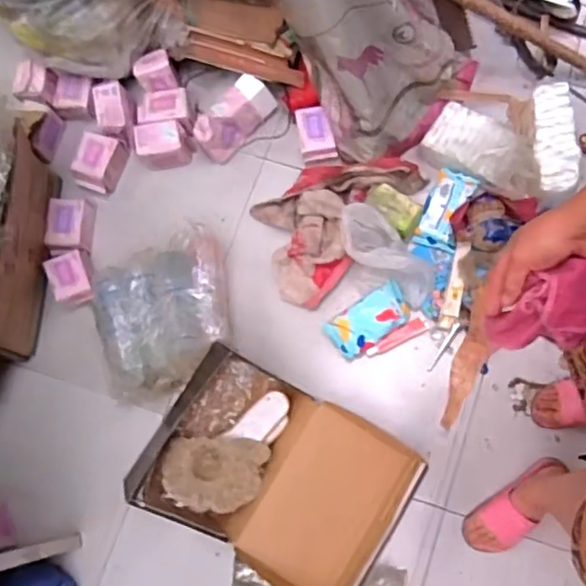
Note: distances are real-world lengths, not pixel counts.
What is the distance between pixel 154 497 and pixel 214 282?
1.337 ft

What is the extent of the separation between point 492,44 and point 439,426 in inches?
33.97

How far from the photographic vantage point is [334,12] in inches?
43.78

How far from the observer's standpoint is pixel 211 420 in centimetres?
116.0

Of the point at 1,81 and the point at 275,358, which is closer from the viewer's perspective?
the point at 275,358

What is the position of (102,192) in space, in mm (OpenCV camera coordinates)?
(-396, -210, 1380)

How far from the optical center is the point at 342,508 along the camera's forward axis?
1.12 metres

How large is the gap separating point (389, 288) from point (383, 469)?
360 millimetres

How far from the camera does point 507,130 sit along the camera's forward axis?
4.110 feet

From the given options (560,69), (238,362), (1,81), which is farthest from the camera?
(1,81)

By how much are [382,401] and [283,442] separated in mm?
214

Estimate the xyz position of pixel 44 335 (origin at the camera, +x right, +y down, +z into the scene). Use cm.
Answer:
(-49.8, 8.9, 132.2)

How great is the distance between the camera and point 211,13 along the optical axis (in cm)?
128.1

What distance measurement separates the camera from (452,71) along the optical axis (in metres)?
1.31

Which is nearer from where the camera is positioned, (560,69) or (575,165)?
(575,165)

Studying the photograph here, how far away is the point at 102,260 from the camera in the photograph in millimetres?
1320

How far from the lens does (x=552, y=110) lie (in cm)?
121.2

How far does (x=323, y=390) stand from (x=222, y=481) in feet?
0.86

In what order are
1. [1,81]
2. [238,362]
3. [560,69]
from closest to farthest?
[238,362], [560,69], [1,81]

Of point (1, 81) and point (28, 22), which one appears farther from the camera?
point (1, 81)

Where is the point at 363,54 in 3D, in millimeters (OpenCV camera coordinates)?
(136, -445, 1174)

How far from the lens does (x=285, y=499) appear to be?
3.718 feet

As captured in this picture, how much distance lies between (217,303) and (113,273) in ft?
0.68
